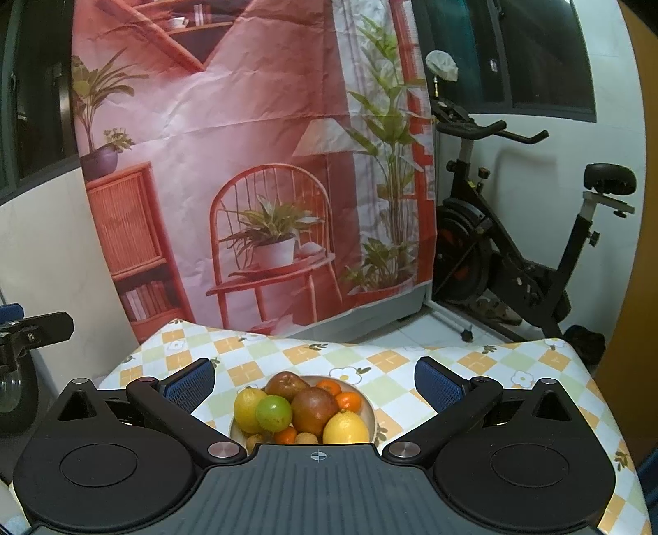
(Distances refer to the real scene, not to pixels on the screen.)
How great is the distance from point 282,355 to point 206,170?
1.929 ft

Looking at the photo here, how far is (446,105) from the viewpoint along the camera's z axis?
1.10 metres

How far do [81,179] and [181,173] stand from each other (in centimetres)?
52.5

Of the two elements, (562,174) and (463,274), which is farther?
(463,274)

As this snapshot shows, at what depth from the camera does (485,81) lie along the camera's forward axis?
3.889 feet

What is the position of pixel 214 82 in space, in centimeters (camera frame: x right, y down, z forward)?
(-29.4, -60.2, 71.7)

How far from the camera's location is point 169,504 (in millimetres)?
39

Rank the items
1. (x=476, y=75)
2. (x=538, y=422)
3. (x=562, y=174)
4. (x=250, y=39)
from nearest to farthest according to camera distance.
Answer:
1. (x=538, y=422)
2. (x=250, y=39)
3. (x=562, y=174)
4. (x=476, y=75)

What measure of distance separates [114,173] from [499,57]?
69.53 inches

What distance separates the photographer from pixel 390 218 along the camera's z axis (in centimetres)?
116.2

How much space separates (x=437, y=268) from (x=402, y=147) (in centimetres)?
61.8

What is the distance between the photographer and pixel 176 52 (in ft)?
2.06

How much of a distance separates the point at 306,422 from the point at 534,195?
1.37m

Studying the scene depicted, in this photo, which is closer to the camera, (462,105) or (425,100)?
(425,100)

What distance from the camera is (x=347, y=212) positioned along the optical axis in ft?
3.52

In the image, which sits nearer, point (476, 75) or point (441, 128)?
point (441, 128)

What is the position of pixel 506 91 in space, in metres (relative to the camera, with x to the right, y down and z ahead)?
(0.963, -0.989, 1.088)

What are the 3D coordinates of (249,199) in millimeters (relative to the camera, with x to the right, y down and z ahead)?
(-204, -272, 904)

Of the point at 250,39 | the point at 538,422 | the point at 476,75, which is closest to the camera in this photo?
the point at 538,422

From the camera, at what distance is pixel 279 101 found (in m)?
0.82

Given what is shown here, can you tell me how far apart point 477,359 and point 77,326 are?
4.685 ft

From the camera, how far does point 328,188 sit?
1006 mm

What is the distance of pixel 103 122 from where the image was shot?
0.61m
